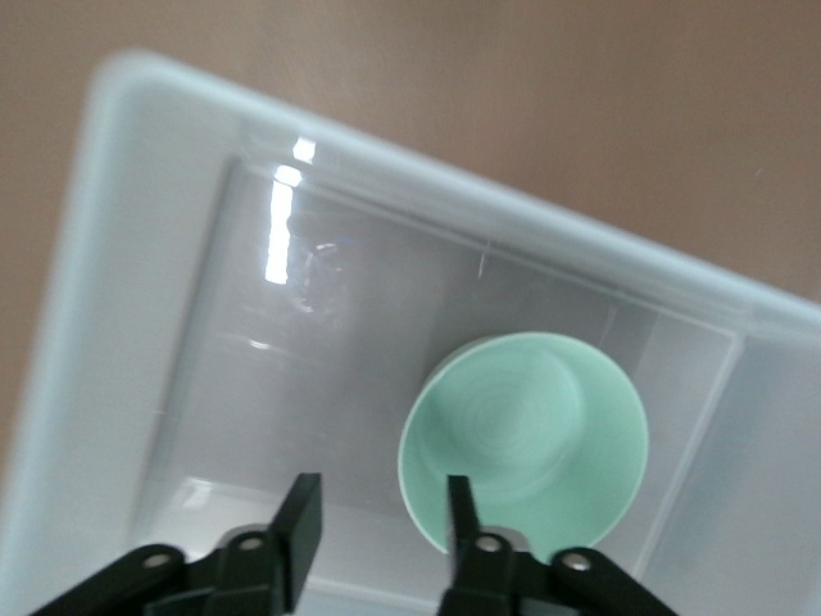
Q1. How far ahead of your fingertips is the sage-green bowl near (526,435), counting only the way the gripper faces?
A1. 99 millimetres.

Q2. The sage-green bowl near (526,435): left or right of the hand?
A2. Right.

